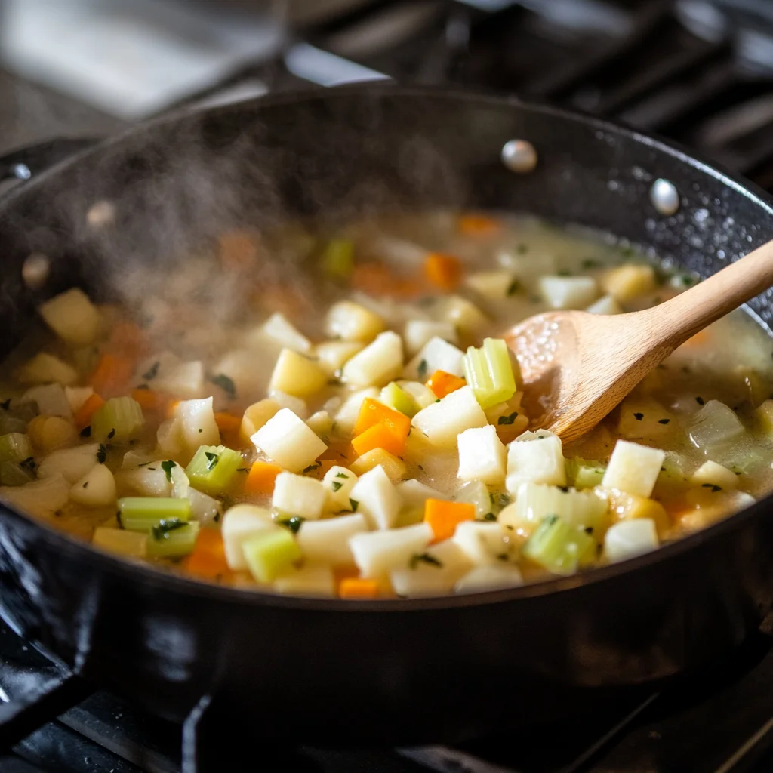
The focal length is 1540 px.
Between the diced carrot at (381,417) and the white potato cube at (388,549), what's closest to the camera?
white potato cube
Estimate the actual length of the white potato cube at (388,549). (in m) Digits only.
0.020
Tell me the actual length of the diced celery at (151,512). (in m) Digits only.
0.019
